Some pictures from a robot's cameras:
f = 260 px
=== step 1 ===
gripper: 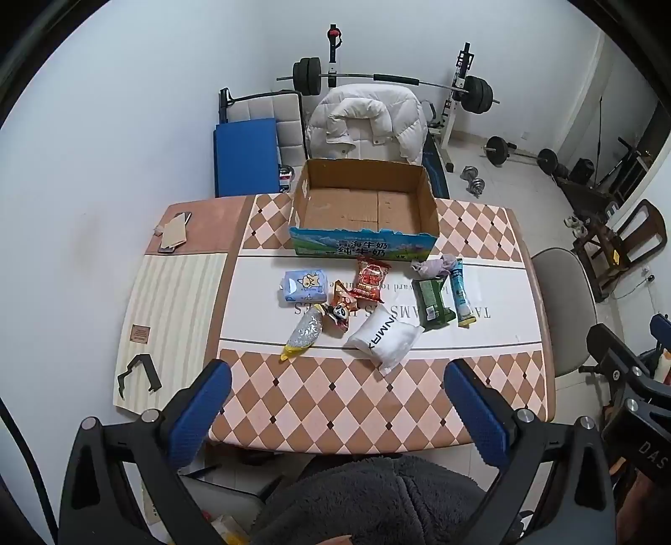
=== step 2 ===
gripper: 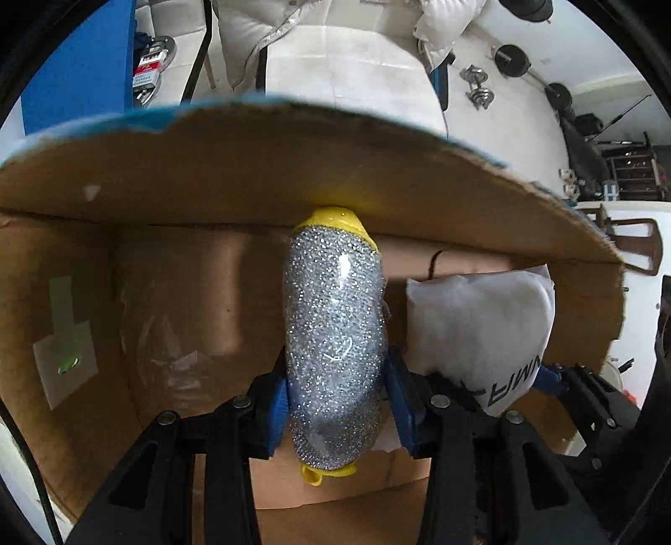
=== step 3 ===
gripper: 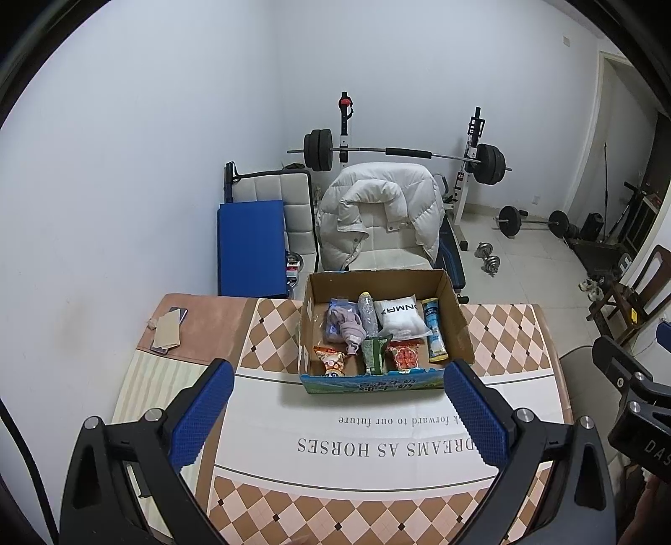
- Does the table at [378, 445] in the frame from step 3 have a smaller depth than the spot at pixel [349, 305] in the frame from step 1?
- yes
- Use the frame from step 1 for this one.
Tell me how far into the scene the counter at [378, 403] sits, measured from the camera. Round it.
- 19 in
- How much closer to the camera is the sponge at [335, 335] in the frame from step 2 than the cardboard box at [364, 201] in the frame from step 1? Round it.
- 24 in
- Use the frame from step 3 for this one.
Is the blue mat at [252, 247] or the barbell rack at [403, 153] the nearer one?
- the blue mat
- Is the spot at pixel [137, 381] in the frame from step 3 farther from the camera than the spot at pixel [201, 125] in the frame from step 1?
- no
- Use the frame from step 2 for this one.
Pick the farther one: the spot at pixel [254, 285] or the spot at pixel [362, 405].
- the spot at pixel [254, 285]
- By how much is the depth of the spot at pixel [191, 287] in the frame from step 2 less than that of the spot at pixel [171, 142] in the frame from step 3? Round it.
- 19 in
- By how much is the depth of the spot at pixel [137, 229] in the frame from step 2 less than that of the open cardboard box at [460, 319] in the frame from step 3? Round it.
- 16 in
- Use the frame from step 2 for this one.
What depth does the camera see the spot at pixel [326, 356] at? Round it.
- 3 in
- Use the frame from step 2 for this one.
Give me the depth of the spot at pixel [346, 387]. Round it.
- 3 in
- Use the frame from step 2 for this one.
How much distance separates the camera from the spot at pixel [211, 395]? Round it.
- 5 in
